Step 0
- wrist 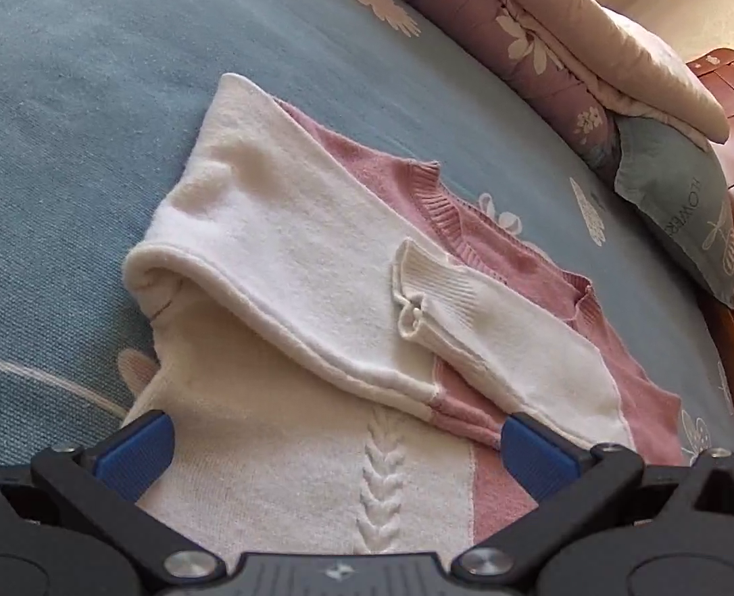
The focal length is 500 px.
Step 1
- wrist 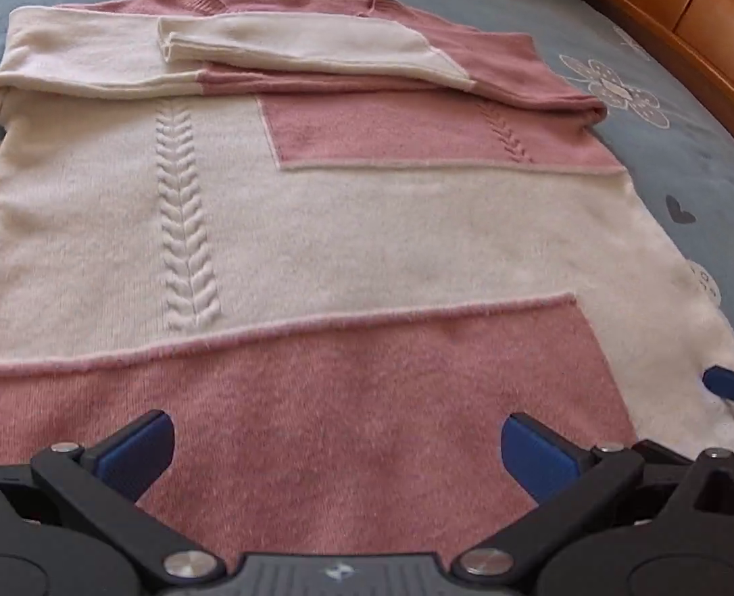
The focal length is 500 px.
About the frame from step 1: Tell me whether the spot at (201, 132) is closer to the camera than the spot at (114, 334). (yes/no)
No
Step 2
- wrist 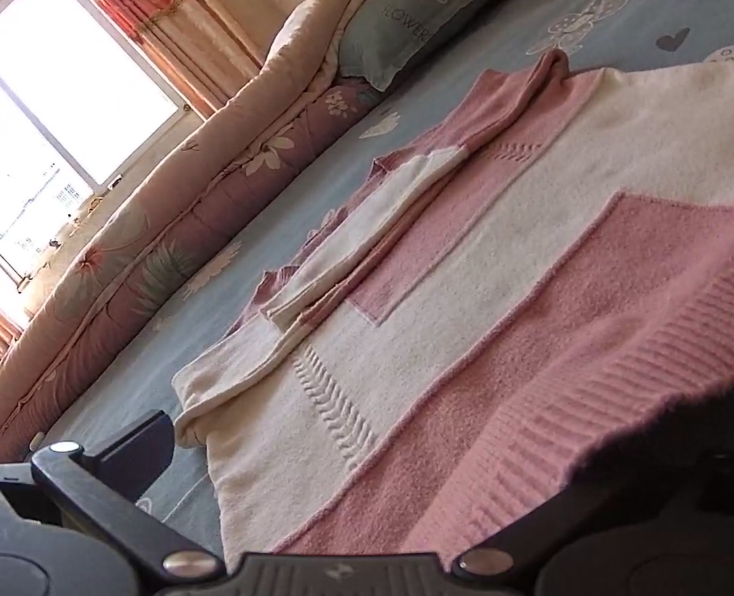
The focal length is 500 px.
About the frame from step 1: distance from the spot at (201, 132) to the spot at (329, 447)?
roughly 18.4 centimetres
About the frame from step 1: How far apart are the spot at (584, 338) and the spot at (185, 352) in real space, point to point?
They're about 19.4 centimetres apart.
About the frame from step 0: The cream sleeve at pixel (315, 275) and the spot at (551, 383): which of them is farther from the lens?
My answer is the spot at (551, 383).
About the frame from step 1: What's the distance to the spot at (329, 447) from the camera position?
17.5 centimetres from the camera.
